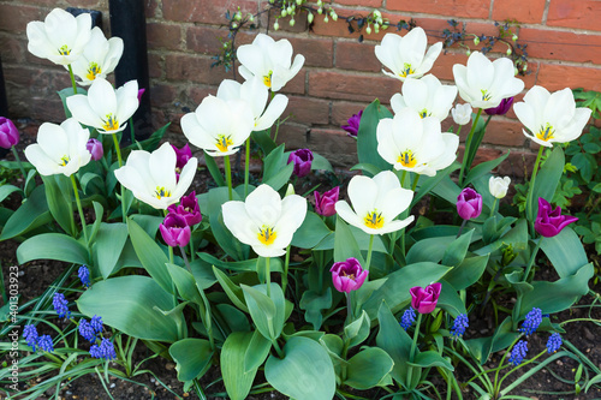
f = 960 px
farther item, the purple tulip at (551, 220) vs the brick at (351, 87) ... The brick
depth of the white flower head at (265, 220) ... 4 feet
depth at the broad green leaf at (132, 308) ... 5 feet
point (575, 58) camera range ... 6 feet
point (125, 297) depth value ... 5 feet
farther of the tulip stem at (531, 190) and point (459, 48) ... Point (459, 48)
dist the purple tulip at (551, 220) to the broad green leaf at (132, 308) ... 2 feet
